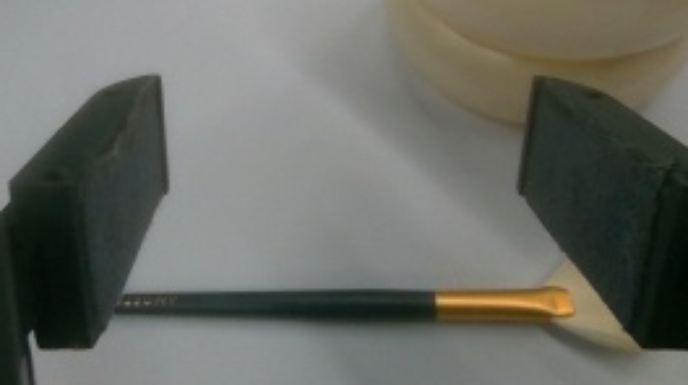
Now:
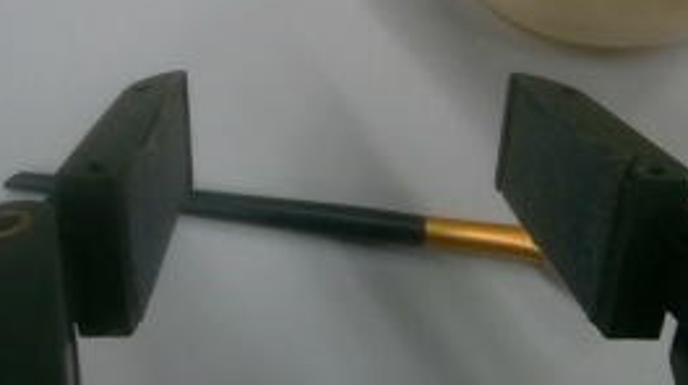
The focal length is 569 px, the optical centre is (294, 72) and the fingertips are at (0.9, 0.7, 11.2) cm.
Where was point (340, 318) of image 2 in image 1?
out of view
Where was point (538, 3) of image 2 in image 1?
[502, 95]
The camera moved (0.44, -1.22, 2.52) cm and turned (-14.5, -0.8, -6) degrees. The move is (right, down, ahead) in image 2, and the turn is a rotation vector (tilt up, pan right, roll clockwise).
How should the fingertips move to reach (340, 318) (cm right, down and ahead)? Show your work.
Same point in image 1: out of view, so can't triangulate
Depth ≈ 13.7 cm
Right of the camera = (x - centre x) × depth / focal length = (340 - 294) × 13.7 / 569 = 1.1 cm
Down from the camera = (y - centre y) × depth / focal length = (318 - 72) × 13.7 / 569 = 5.9 cm
Offset = (right, down, depth) - fingertips = (1.1, 5.9, 13.7) - (0.9, 0.7, 11.2) = (0.2, 5.2, 2.5) cm
Between the fingers? no
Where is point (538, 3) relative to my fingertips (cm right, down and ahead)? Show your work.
Same point in image 1: (502, 95)
Lens distortion: small
Without the rotation = (502, 95) rotated by (14.5, 0.8, 6) degrees = (519, -28)
Disparity in y = -28 - 3 = -31 px
Pixels from centre = -28 - 72 = -100 px
Depth = (focal length × move down - pixels from centre × move ahead) / disparity = (569 × (-1.22) - (-100) × 2.52) / (-31) = (-694.18 - (-252)) / (-31) = -442.18 / (-31) = 14.3 cm
Right of the camera = (x - centre x) × depth / focal length = (538 - 294) × 14.3 / 569 = 6.1 cm
Down from the camera = (y - centre y) × depth / focal length = (3 - 72) × 14.3 / 569 = -1.7 cm
Offset = (right, down, depth) - fingertips = (6.1, -1.7, 14.3) - (0.9, 0.7, 11.2) = (5.2, -2.4, 3.1) cm
Between the fingers? no
